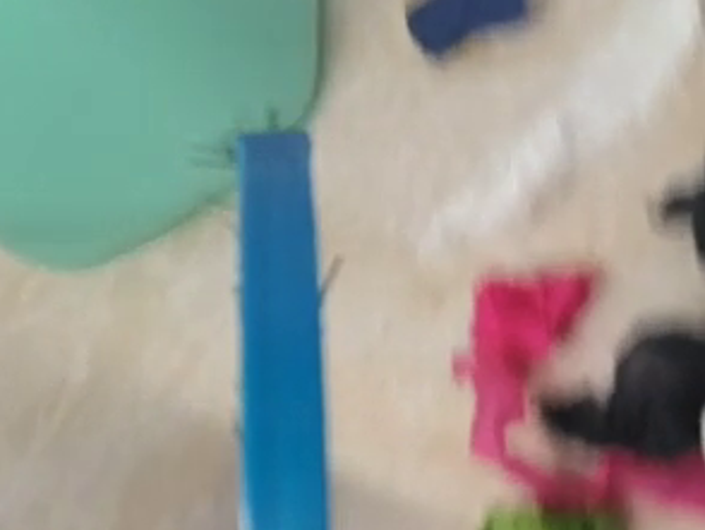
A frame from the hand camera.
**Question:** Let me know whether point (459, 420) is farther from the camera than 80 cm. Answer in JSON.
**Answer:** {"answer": false}

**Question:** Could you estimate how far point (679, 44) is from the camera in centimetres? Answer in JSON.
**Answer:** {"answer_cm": 40.4}

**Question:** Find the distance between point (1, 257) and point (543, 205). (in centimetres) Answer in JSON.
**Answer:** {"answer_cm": 33.0}

